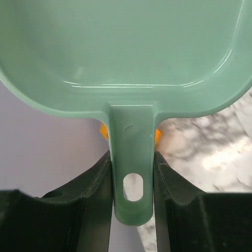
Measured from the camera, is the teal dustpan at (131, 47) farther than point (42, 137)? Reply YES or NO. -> NO
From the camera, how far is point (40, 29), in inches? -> 4.6 inches from the camera.
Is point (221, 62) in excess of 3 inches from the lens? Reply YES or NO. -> YES
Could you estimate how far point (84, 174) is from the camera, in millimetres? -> The camera is 99 millimetres from point (84, 174).
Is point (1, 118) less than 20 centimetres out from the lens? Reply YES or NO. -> NO
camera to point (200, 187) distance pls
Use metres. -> Estimated at 0.458 metres.
